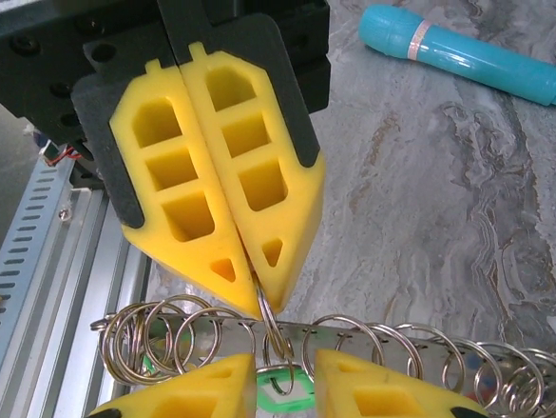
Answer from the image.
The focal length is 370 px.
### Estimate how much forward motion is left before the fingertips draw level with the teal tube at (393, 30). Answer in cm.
35.2

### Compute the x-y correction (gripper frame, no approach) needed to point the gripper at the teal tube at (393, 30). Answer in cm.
11.3 to the right, then 9.4 up

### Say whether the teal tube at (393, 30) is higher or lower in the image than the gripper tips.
higher

